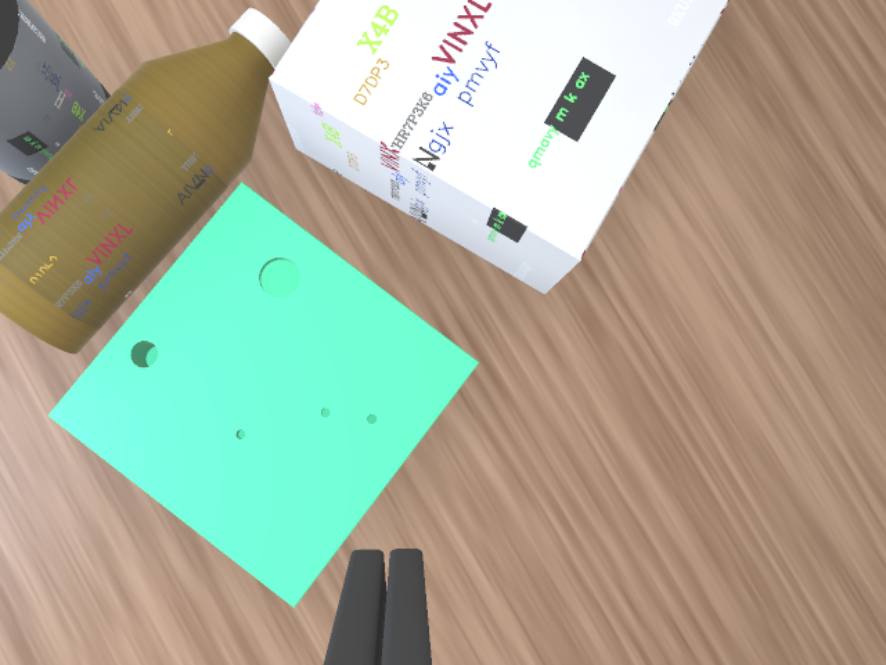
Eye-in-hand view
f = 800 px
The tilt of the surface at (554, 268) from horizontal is 90°.
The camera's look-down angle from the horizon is 83°.
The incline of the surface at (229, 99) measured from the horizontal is 45°.
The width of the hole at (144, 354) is 0.5 in.
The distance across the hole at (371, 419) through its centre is 0.2 in.
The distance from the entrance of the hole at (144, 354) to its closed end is 0.9 in.
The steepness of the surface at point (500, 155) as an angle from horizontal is 0°.
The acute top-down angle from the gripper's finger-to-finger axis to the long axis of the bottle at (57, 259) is 49°.
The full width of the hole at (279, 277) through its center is 0.7 in.
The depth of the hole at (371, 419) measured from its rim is 0.3 in.
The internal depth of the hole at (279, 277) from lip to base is 0.2 in.
